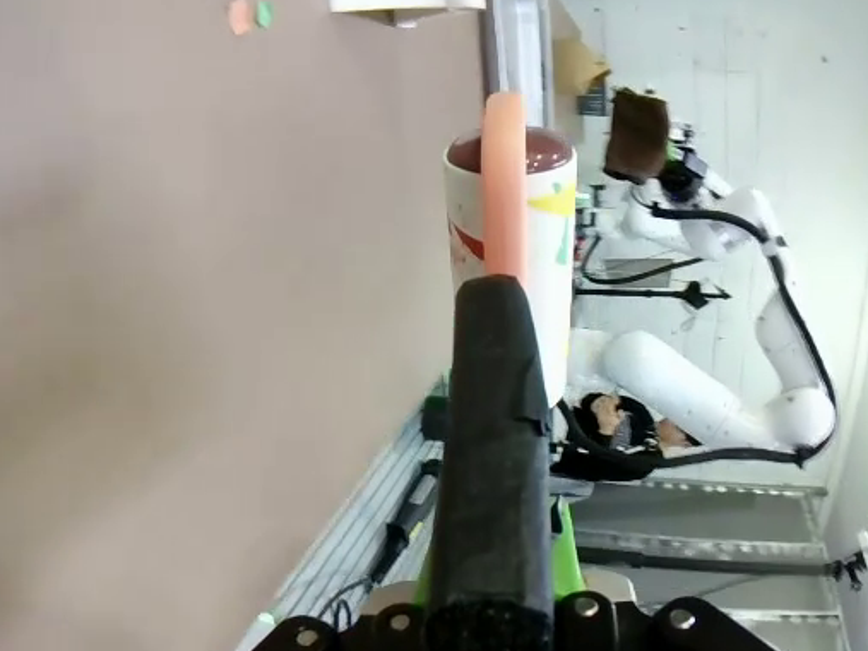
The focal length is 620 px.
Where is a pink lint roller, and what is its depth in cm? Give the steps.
Position in the image: (504, 235)
Opposite edges: (481, 189), (526, 189)
Apparent size = 526 - 481 = 45 px
Physical size: about 1.2 cm
Distance from the camera = focal length * physical size / apparent size = 620 * 1.2 / 45 = 16.5 cm
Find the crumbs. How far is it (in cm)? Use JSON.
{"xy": [240, 16], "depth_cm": 27.8}
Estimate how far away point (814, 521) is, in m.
4.168
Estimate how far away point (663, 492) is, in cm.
461.5
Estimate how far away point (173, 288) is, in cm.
26.5
